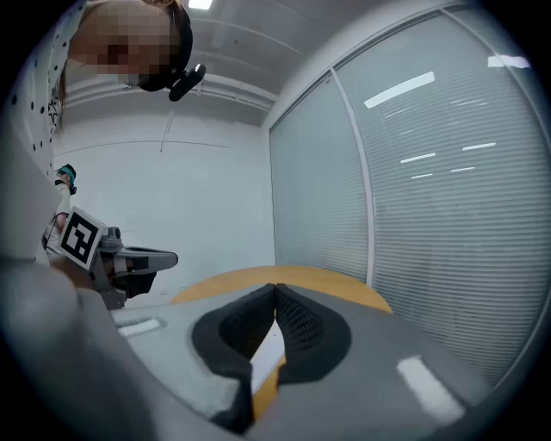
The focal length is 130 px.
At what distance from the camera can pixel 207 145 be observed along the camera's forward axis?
149.1 cm

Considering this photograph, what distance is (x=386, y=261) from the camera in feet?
1.925

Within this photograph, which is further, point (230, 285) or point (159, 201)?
point (159, 201)

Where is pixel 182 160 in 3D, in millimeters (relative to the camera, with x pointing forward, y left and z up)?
(1324, 1181, 734)

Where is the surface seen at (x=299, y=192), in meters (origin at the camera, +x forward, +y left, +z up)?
(1.216, -0.214, 0.258)

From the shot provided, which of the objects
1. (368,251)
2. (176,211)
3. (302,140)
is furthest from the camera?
(176,211)

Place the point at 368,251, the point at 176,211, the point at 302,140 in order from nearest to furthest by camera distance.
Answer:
the point at 368,251
the point at 302,140
the point at 176,211

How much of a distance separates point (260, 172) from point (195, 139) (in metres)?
1.030

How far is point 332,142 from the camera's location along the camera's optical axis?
86.5 cm

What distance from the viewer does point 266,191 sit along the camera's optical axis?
171.0 centimetres

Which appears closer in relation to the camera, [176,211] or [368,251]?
[368,251]

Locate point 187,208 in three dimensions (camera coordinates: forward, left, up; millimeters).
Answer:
(1332, 1043, 123)

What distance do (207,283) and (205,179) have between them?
4.129 ft

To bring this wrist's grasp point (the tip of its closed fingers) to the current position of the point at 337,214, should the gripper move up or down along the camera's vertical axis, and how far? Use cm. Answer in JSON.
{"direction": "up", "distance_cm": 8.5}

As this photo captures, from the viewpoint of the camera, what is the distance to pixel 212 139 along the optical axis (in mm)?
1528

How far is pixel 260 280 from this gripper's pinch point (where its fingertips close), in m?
0.752

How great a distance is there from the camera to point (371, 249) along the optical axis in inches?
25.67

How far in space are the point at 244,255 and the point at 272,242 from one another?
404 mm

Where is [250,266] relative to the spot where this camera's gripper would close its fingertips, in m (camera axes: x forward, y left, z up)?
(1.512, 0.342, -0.563)

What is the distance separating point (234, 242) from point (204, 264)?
453mm

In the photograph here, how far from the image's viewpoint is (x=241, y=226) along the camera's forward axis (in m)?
1.625

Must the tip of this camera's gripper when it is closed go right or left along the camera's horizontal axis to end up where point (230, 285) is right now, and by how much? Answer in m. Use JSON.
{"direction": "left", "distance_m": 0.270}

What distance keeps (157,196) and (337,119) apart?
194.4 cm

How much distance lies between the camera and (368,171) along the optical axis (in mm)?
660

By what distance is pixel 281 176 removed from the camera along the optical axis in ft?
4.773

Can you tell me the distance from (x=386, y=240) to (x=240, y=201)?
1559 mm
